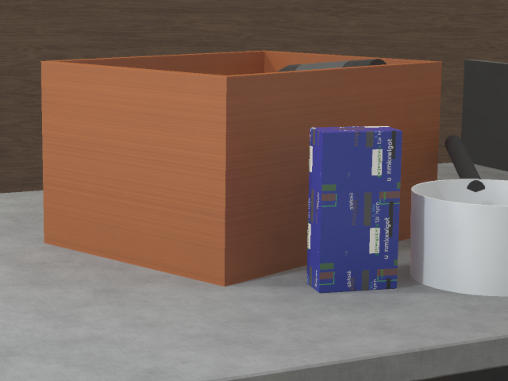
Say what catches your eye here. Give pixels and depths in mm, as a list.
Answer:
- box (353,208): 1219 mm

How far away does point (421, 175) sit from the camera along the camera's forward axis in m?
1.502

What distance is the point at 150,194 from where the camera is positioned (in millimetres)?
1306

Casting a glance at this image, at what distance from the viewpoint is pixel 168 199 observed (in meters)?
1.288

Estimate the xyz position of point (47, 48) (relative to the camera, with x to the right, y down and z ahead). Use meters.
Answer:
(-0.744, -0.510, 4.275)

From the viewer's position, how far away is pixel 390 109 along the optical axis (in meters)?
1.433

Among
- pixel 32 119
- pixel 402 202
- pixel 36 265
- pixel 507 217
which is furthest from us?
pixel 32 119

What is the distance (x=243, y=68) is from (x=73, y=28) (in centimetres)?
273.2

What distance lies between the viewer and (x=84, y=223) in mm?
1387

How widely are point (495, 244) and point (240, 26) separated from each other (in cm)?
325.9

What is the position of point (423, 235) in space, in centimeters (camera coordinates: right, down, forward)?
(18.0, 4.8, 126.1)

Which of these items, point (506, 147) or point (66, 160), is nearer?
point (66, 160)

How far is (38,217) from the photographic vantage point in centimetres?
160.1

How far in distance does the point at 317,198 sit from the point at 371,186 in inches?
2.26

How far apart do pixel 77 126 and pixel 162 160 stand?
143mm

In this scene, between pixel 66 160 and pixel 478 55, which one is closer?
pixel 66 160

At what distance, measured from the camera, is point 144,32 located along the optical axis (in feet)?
14.203

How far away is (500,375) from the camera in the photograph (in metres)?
2.111
